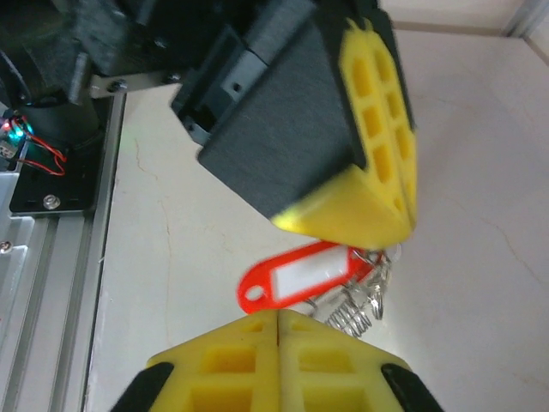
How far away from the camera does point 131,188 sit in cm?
33.4

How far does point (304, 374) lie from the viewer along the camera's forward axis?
0.061m

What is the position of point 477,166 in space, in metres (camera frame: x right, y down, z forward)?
(0.260, -0.050, 0.425)

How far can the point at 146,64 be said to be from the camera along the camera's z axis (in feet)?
0.285

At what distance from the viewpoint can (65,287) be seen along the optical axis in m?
0.273

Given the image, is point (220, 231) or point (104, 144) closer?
point (220, 231)

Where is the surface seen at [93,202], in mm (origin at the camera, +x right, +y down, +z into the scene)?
(-166, -3, 309)

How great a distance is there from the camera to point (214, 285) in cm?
29.2

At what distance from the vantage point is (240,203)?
34.2 cm

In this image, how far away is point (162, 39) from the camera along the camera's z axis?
0.079 metres

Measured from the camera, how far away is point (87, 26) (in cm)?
7.8

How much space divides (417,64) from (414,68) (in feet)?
0.040

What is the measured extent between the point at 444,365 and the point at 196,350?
0.940 feet

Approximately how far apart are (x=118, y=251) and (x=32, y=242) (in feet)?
0.240

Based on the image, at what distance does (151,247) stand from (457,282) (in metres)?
0.294

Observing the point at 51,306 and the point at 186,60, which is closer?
the point at 186,60

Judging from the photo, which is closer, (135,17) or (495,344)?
(135,17)
